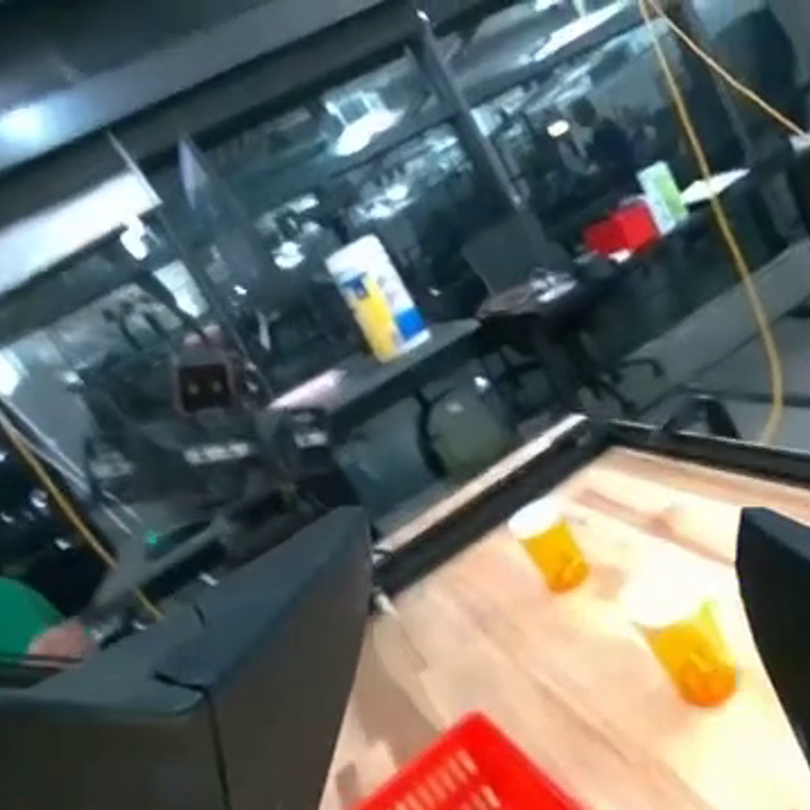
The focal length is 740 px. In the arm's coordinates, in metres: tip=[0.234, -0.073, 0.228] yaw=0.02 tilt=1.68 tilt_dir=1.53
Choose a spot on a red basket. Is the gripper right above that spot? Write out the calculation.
Red basket: at (474, 777)
Where the gripper would land: below the image
Offset right in the image ≈ -0.140 m
Offset up in the image ≈ 0.249 m
Image right, in the arm's axes = (cos(yaw), sin(yaw)) = (cos(0.02), sin(0.02)) = (1.000, 0.020)
Image up, in the arm's axes = (-sin(yaw), cos(yaw)) = (-0.020, 1.000)
Move = offset right * image right + offset up * image up = -0.140 * (1.000, 0.020) + 0.249 * (-0.020, 1.000) = (-0.145, 0.246) m
New position = tip + move = (0.234, -0.073) + (-0.145, 0.246) = (0.089, 0.173) m
Distance to move = sqrt((-0.145)^2 + 0.246^2) = 0.286 m
Lined up (within 0.02 m)? 0.286 >= 0.02, so no
